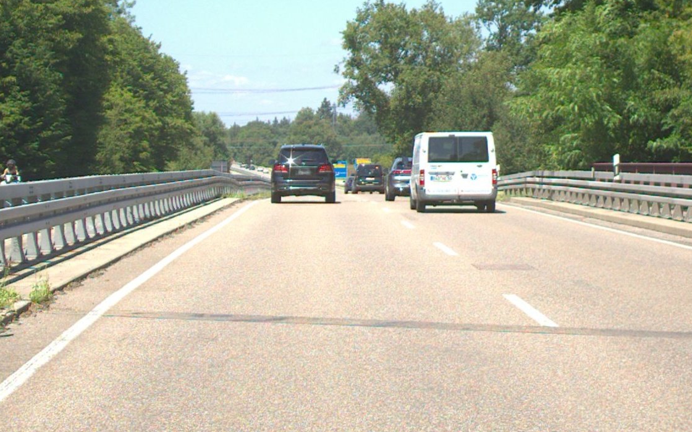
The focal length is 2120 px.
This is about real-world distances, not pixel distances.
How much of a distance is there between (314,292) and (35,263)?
13.9ft

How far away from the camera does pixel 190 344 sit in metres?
14.7

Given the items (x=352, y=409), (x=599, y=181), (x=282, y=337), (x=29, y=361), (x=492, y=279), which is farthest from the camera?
(x=599, y=181)

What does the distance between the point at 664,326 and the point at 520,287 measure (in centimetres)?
415

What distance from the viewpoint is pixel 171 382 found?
12.5 meters

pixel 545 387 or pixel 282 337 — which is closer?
pixel 545 387

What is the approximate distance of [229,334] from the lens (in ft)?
50.3

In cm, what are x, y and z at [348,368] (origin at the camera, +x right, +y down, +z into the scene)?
(2, 95, 1323)

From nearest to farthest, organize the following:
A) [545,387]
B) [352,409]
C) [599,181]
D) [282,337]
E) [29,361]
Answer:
[352,409], [545,387], [29,361], [282,337], [599,181]

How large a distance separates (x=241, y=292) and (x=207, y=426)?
8.53 m

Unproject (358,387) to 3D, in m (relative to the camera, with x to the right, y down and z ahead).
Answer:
(0.07, 0.98, 12.15)

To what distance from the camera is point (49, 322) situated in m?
16.3

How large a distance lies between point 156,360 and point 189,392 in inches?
61.6

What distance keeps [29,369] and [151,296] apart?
5283mm

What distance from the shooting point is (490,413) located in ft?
36.4

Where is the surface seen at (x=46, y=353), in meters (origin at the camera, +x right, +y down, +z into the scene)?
(-2.00, 0.91, 14.12)

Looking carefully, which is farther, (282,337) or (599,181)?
(599,181)

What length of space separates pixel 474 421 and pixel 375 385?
4.93ft

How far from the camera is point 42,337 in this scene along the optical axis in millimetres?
15403

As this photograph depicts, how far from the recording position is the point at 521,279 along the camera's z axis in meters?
21.0

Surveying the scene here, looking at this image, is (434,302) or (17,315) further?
(434,302)

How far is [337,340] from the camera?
48.6 feet

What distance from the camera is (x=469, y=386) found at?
1230cm
